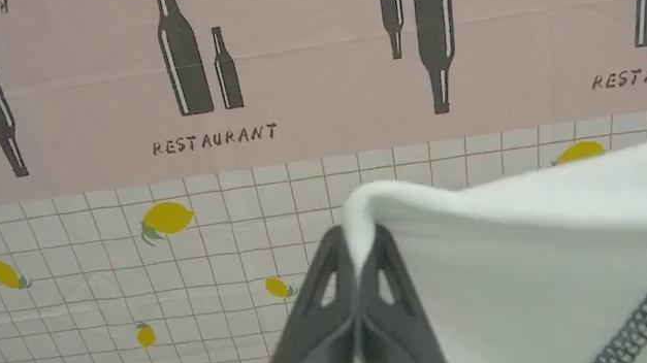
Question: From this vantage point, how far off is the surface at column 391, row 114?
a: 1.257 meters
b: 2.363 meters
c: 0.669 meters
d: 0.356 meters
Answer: c

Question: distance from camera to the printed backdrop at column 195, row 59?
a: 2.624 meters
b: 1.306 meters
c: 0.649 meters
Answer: c

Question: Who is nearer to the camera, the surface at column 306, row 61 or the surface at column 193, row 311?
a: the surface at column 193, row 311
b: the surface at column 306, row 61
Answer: b

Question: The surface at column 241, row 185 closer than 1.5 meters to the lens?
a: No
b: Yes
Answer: b

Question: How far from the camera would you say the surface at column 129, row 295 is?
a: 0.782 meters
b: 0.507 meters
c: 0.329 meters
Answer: a

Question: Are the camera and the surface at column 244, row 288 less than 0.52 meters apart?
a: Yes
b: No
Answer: b

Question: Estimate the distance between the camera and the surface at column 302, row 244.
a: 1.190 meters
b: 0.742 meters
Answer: b

